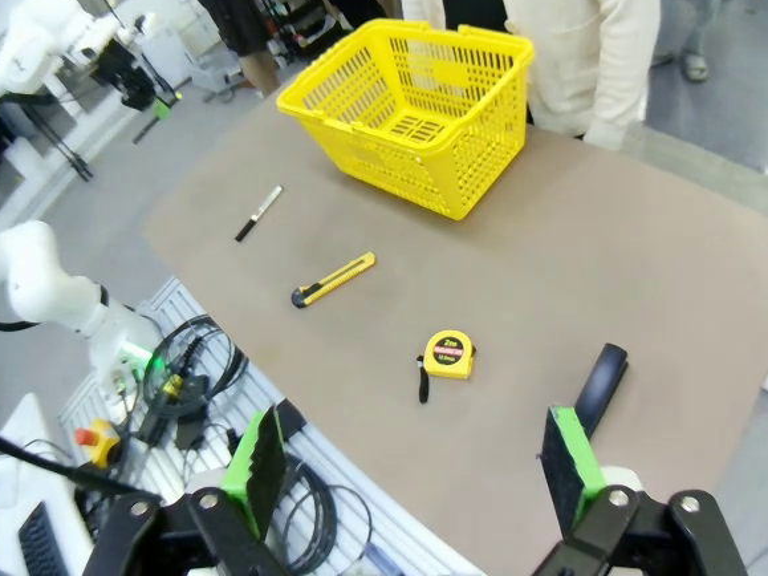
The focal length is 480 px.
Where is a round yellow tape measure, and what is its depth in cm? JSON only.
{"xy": [450, 351], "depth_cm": 58.2}
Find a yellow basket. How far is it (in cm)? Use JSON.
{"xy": [414, 108], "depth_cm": 89.1}
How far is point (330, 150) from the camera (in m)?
0.785
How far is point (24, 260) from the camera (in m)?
0.663
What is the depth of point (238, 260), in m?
0.835
